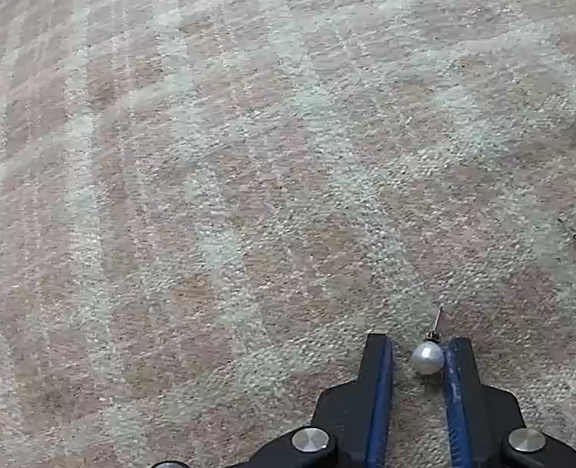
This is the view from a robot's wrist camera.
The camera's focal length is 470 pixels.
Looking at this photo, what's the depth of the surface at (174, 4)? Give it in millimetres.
About 199 millimetres
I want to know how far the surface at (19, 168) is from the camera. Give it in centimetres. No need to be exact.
About 18 centimetres
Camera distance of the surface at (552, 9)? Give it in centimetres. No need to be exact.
About 16 centimetres
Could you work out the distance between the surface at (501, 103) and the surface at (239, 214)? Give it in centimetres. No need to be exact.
About 10 centimetres
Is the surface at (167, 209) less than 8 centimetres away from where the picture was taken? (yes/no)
No
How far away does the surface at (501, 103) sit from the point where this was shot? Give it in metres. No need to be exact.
About 0.14 metres
